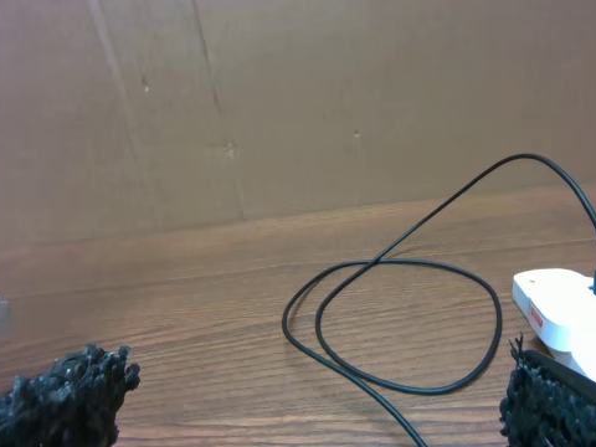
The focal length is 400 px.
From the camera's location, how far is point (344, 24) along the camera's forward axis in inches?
20.67

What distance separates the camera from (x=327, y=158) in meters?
0.60

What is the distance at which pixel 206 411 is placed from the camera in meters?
0.33

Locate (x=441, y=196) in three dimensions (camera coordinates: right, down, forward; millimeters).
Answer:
(221, -41, 609)

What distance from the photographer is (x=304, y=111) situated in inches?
22.73

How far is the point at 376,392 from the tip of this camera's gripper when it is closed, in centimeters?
22.2

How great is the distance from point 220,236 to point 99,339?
22.8 centimetres

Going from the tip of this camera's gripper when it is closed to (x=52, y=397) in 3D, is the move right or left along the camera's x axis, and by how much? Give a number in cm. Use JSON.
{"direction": "left", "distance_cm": 4.8}

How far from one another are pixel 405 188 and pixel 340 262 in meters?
0.20

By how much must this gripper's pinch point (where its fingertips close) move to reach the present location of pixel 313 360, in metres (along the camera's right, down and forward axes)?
(0.009, 0.086, 0.259)

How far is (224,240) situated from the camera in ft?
1.97

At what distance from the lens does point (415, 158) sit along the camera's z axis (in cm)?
59.2

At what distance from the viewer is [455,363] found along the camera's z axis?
321 mm

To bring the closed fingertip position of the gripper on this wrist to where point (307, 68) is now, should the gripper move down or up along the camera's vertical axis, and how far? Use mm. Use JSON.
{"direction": "up", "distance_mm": 247}

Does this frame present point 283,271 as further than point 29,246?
No

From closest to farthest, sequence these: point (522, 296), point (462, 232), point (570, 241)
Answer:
point (522, 296)
point (570, 241)
point (462, 232)

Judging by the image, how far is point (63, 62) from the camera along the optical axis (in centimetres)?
57.9

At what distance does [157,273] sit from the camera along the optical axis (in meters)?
0.55

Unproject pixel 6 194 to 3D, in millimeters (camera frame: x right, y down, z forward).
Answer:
(-473, -48, 676)

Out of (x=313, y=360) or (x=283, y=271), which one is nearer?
(x=313, y=360)

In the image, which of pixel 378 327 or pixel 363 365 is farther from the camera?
pixel 378 327

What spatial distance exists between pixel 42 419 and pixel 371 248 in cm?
45.6

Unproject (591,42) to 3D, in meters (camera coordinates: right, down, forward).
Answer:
(0.387, -0.238, 0.505)

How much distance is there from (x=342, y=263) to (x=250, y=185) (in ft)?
0.73

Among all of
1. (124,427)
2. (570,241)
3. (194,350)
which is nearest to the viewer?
(124,427)

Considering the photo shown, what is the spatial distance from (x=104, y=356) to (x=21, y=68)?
0.66 meters

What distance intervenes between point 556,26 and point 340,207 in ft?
1.25
